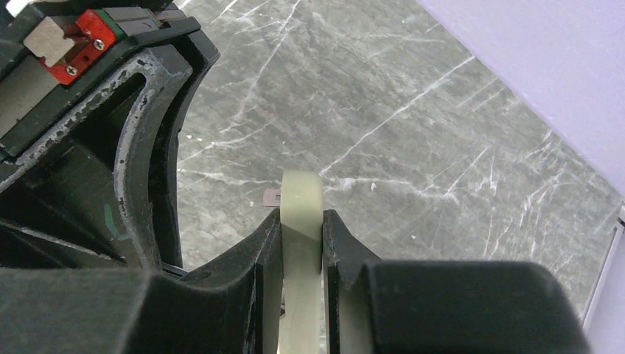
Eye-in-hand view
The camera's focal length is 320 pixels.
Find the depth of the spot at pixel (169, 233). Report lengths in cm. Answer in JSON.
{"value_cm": 14.7}

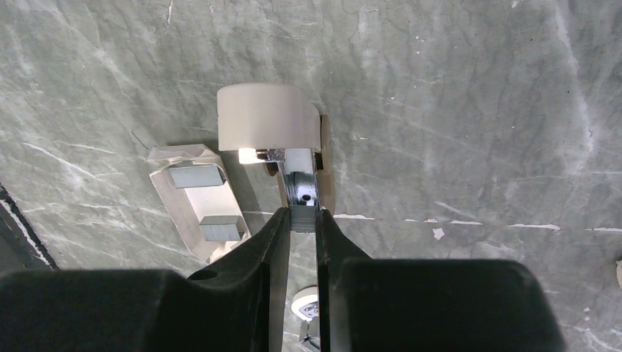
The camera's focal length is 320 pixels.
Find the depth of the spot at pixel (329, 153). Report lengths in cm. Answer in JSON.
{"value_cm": 15.2}

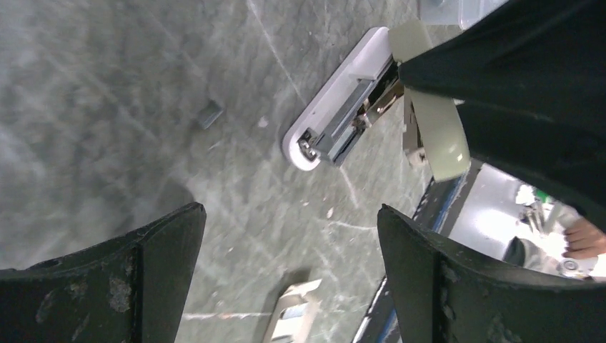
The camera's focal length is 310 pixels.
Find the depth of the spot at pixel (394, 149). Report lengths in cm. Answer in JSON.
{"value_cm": 26.2}

